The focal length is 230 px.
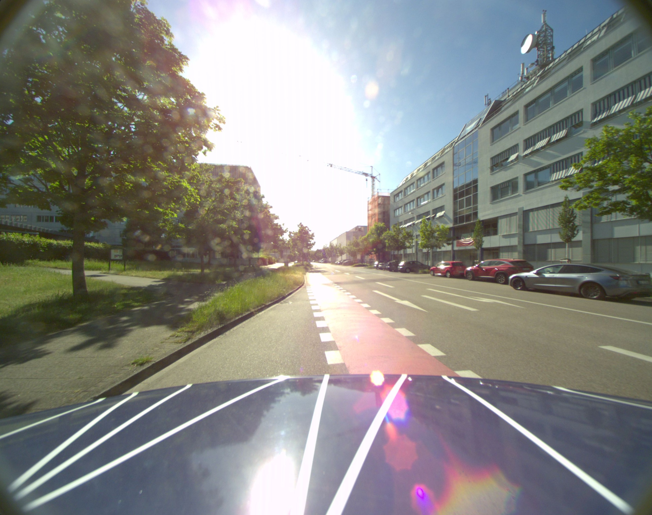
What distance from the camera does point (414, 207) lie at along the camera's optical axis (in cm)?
4634

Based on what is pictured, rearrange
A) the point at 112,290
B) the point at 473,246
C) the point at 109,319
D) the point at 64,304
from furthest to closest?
the point at 473,246, the point at 112,290, the point at 64,304, the point at 109,319

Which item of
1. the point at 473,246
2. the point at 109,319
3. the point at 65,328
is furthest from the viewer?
the point at 473,246

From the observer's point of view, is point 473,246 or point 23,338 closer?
point 23,338

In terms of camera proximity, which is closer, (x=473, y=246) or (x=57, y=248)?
(x=57, y=248)

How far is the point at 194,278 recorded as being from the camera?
580 inches

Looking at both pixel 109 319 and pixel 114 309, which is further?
pixel 114 309

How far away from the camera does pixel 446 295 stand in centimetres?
1035

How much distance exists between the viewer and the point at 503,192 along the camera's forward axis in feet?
85.9

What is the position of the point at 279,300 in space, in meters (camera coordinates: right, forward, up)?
(-1.89, 9.13, -1.61)

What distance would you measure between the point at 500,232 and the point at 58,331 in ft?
111

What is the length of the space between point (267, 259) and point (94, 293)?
38.6 meters

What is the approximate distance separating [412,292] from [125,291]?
1318 centimetres

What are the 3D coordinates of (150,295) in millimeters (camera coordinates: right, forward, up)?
(-7397, 9562, -1461)

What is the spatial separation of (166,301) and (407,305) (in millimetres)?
8783

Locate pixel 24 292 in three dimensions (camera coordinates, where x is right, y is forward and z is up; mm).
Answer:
(-11167, 8443, -1190)

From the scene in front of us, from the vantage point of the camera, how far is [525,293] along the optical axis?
38.3 feet

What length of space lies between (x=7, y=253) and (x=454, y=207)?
46.7 m

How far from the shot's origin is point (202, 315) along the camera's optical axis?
569 cm

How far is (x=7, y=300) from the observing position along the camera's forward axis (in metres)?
7.24

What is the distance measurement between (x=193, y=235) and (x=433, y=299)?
1336cm

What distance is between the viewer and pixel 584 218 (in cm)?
1845

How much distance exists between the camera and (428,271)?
25686 millimetres
